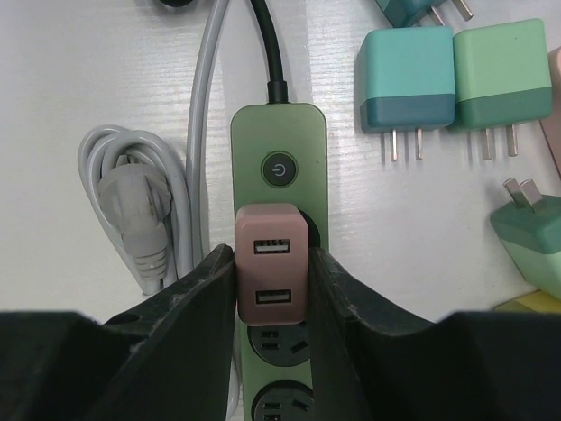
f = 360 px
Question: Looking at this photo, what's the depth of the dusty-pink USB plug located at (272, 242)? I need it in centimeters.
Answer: The depth is 12.4 cm.

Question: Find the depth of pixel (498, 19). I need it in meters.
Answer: Estimated at 0.180 m.

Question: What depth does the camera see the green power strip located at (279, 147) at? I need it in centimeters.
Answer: Close to 16.6 cm.

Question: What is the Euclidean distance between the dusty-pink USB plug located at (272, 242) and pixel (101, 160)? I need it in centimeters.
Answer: My estimate is 10.9 cm.

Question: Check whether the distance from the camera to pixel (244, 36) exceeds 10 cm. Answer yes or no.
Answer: yes

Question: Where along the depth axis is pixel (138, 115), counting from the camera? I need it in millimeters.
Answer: About 196 mm from the camera.

